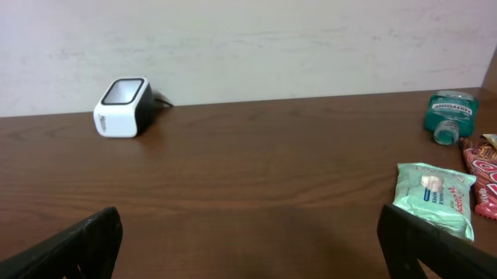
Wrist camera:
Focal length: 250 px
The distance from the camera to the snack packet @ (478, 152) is 0.366 m.
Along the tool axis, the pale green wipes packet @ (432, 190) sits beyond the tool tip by 0.162 m.
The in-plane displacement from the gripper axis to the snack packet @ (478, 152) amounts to 0.339 m to the right and 0.099 m down.
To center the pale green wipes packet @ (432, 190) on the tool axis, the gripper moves 0.209 m to the right and 0.100 m down.
